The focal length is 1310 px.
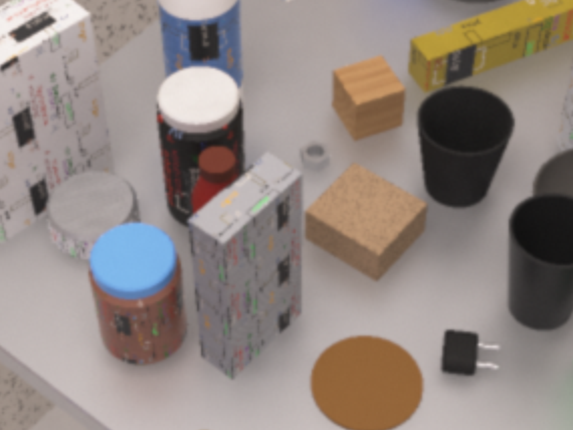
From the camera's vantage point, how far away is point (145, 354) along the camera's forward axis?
110.3 centimetres

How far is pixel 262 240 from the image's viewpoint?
1.017 m

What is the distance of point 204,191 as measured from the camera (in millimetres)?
1086

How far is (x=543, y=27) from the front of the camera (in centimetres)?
133.9

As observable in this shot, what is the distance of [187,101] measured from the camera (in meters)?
1.118

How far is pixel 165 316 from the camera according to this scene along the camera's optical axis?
42.37 inches

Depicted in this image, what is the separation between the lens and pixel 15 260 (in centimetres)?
119.5

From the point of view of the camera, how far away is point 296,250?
1.078 meters

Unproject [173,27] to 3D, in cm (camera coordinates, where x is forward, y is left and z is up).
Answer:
(119.6, 10.3, 17.3)

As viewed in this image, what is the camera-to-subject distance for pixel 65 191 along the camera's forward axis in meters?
1.201

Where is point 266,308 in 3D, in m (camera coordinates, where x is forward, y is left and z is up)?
(1.090, 0.017, -0.078)
